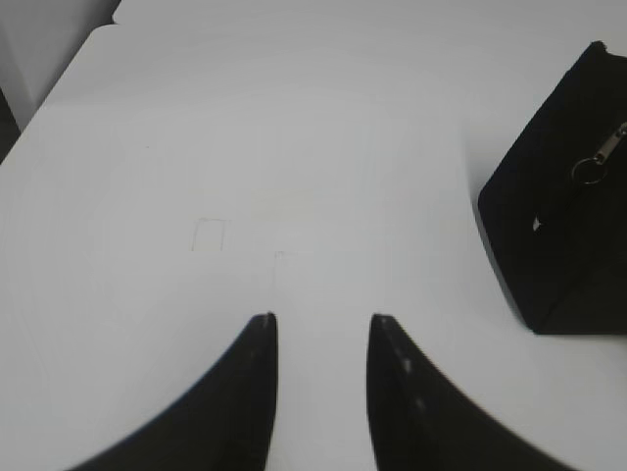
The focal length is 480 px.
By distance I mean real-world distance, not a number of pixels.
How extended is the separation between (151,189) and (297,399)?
0.837ft

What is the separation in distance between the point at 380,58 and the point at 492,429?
648mm

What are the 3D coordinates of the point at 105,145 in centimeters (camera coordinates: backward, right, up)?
(-52.3, -22.4, 7.9)

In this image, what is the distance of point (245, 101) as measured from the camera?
23.16 inches

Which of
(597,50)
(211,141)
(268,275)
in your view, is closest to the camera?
(597,50)

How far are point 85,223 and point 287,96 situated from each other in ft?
0.918

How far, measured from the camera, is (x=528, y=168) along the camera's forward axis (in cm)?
40.4

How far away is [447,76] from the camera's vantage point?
25.27 inches

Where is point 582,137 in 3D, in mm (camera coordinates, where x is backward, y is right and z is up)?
(-345, 190, 58)

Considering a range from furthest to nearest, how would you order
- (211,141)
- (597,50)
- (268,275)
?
(211,141)
(268,275)
(597,50)

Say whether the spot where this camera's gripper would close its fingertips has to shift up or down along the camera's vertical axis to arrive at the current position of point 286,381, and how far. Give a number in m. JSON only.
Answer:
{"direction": "down", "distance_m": 0.088}

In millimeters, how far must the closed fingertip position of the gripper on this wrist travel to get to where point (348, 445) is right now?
245

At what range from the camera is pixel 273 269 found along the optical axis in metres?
0.426

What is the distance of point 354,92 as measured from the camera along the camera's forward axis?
610 mm

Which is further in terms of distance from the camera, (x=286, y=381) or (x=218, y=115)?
(x=218, y=115)

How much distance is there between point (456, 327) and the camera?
1.305 feet

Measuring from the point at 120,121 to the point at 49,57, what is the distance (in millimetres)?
120

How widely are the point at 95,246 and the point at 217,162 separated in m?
0.150

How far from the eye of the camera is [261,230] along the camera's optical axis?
17.89 inches

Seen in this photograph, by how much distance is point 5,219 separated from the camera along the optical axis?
0.448m

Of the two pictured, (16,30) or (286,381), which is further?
(16,30)

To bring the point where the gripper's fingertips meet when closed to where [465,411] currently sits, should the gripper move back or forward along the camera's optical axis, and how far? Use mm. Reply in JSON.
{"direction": "back", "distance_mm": 43}

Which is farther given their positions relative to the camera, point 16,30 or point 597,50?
point 16,30

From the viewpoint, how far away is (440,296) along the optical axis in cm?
41.7

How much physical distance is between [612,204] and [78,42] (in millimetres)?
642

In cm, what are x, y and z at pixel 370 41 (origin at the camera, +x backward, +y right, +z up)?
(-69.5, 8.2, 25.5)

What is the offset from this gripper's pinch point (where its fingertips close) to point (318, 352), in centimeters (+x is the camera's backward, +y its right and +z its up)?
(-25.6, 0.2, -7.2)
